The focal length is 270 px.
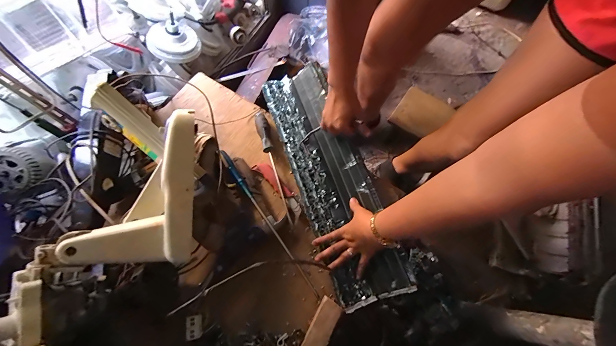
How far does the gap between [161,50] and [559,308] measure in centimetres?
134.1

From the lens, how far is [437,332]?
0.773 meters

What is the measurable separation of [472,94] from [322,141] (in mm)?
945

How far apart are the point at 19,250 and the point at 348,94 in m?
0.743

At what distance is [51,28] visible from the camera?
64.1 cm

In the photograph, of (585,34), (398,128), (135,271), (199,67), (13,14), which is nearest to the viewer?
(585,34)

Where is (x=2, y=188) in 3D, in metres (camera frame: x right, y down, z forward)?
(-0.655, 0.033, 0.569)

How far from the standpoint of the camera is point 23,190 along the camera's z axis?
0.562 metres

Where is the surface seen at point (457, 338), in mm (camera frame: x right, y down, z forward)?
(468, 518, 828)

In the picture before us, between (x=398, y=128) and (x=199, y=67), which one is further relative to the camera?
(x=398, y=128)

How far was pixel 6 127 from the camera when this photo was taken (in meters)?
0.597

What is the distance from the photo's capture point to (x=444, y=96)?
1.234 meters

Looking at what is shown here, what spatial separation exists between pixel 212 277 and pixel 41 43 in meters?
0.700

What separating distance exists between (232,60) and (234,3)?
0.765ft

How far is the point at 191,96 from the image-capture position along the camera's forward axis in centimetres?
72.0

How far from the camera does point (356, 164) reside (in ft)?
1.971

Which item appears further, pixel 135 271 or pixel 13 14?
pixel 13 14

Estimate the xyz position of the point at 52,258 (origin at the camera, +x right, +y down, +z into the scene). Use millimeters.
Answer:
(-375, 125, 389)

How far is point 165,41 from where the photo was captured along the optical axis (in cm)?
75.7

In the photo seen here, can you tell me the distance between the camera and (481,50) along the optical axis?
52.29 inches

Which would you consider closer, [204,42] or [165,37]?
[165,37]

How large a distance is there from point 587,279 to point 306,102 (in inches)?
38.37

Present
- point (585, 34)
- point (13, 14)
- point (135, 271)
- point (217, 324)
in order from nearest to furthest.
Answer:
point (585, 34) < point (135, 271) < point (217, 324) < point (13, 14)
